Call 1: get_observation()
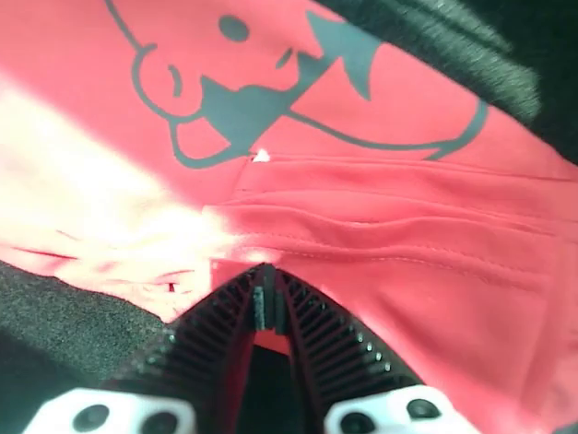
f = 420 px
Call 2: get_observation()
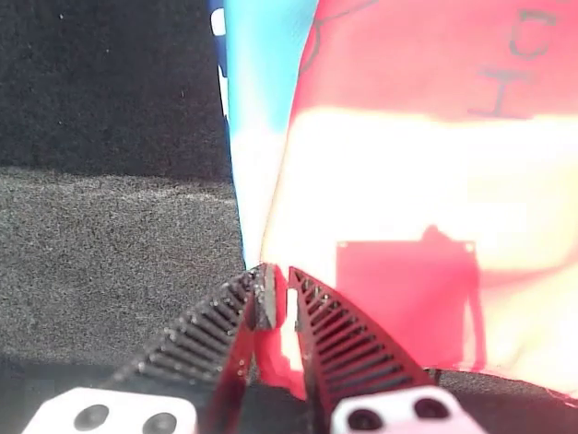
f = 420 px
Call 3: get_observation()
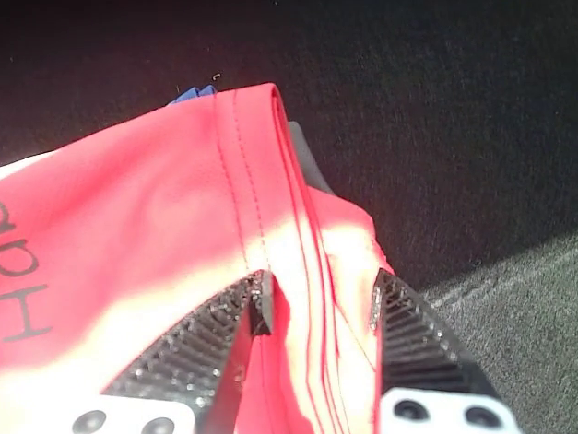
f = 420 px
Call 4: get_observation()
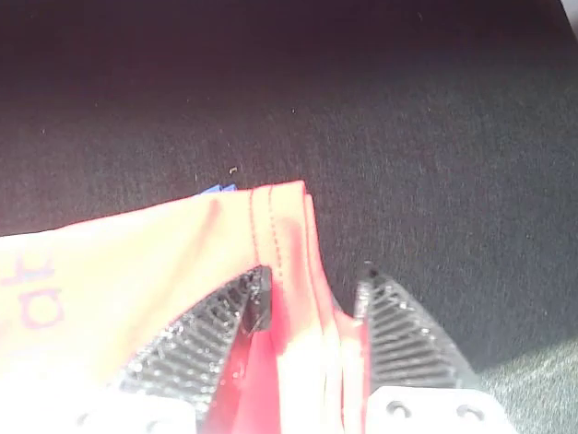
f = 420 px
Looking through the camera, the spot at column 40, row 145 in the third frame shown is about 7.8 inches away.
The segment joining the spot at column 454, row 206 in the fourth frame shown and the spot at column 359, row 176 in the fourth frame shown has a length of 2.6 inches.
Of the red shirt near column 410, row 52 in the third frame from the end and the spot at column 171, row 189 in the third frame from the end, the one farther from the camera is the spot at column 171, row 189 in the third frame from the end.
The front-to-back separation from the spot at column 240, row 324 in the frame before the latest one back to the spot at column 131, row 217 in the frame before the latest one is 1.6 inches.
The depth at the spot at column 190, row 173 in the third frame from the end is 8.5 inches.
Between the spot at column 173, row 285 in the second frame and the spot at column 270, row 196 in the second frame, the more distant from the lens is the spot at column 173, row 285 in the second frame.
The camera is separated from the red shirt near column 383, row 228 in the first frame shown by 6.0 inches.
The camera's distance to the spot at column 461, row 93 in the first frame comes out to 6.2 inches.
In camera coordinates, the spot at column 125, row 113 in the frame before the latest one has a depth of 8.1 inches.
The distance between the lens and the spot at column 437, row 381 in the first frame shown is 5.9 inches.
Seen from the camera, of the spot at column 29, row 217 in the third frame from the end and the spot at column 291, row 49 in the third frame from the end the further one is the spot at column 29, row 217 in the third frame from the end.
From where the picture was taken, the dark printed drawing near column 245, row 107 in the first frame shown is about 6.0 inches away.
